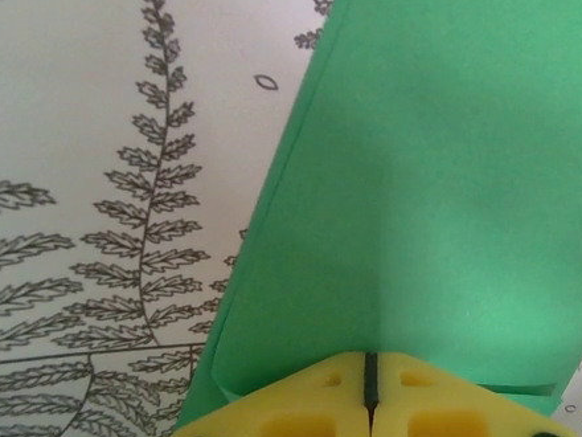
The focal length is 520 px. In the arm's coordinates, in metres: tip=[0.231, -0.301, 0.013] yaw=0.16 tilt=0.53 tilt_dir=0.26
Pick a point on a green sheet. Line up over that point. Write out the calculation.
Green sheet: pixel (542, 35)
Spot straight below the gripper: (366, 372)
Error right in the picture ≈ 0.034 m
Error up in the picture ≈ 0.057 m
Picture right, in the arm's axes = (cos(yaw), sin(yaw)) = (cos(0.16), sin(0.16)) = (0.987, 0.159)
Picture up, in the arm's axes = (-sin(yaw), cos(yaw)) = (-0.159, 0.987)
Move = error right × picture right + error up × picture up = 0.034 × (0.987, 0.159) + 0.057 × (-0.159, 0.987) = (0.024, 0.062) m
Target = tip + move = (0.231, -0.301) + (0.024, 0.062) = (0.255, -0.239) m
Length of the move = √(0.024² + 0.062²) = 0.066 m
Lined up before the move (within 0.02 m)? 0.066 ≥ 0.02, so no
